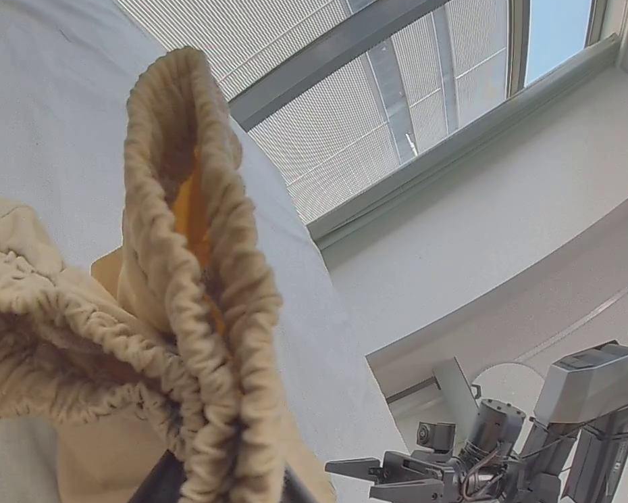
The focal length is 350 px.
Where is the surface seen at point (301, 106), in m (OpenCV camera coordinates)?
(-0.037, -0.668, 1.578)

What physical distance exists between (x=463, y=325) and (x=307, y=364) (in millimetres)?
2249

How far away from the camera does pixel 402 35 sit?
4.968ft

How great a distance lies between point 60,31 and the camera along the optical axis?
35.8cm

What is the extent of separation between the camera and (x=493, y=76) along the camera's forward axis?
2.01 metres

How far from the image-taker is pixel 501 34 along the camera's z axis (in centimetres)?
179.6

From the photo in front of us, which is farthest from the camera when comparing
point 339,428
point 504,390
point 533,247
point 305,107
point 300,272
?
point 504,390

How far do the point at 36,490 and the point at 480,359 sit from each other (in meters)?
2.85

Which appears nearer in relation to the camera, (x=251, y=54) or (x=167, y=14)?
(x=167, y=14)

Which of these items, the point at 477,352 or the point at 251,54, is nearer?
the point at 251,54

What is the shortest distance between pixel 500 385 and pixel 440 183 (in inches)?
59.23

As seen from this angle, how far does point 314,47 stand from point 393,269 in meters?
1.33

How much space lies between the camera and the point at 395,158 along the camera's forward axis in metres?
2.13

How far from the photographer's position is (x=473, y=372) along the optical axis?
8.217ft

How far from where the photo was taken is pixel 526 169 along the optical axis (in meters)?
2.08

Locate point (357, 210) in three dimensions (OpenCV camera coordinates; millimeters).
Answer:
(271, -249, 2197)

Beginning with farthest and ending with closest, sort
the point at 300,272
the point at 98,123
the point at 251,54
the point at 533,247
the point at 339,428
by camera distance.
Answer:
the point at 533,247 > the point at 251,54 > the point at 300,272 > the point at 339,428 > the point at 98,123

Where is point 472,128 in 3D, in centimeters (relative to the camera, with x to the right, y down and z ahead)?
(98.5, -72.8, 207.5)

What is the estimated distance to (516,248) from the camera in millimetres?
2011

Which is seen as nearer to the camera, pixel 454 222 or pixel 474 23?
pixel 474 23

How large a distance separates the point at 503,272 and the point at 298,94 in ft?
4.92

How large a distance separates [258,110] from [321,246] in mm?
1059

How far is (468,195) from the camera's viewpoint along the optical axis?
7.077 feet
